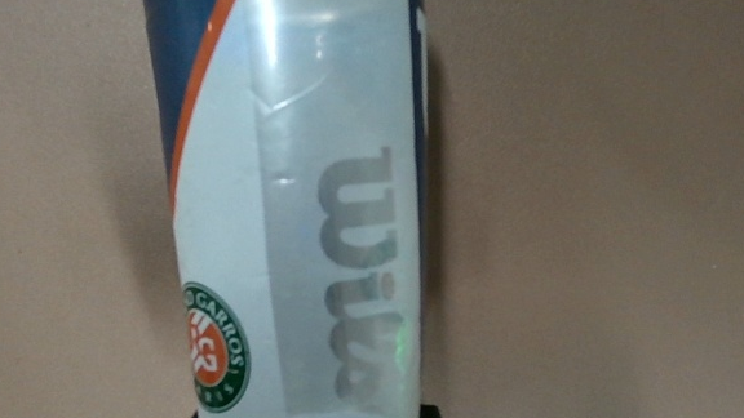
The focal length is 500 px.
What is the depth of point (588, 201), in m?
0.18
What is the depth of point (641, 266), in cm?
18.0
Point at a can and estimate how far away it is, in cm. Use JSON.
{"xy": [288, 44], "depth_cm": 9.9}
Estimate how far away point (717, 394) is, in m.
0.19
